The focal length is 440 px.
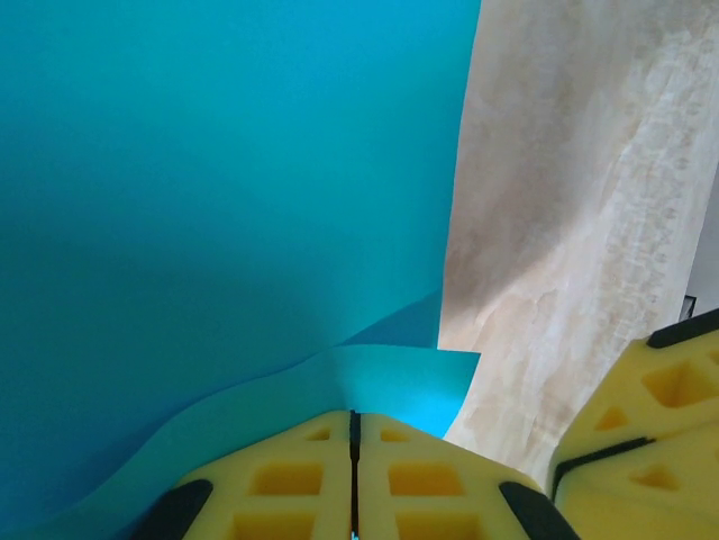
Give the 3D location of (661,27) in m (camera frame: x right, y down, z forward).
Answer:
(0.131, -0.104, 0.185)

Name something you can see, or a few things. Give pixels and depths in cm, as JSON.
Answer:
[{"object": "blue sheet", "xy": [202, 203], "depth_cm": 6.0}]

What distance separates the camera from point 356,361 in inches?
3.55

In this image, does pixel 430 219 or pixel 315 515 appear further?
pixel 430 219

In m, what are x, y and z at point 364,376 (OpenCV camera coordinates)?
(0.003, 0.022, 0.093)

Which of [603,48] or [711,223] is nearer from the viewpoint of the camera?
[603,48]

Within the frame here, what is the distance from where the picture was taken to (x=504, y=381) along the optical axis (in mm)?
156

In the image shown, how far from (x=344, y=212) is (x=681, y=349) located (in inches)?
2.86

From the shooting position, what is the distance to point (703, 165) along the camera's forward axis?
1.154ft

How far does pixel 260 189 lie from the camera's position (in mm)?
65

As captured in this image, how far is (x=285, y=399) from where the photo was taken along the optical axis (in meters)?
0.079

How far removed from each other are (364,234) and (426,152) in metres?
0.023

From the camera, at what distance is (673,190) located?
29.0 centimetres

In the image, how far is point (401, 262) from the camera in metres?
0.094

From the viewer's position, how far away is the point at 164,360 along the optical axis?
6.1 centimetres

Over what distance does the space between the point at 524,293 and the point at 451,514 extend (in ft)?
0.343

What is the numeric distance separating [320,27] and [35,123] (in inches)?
1.62
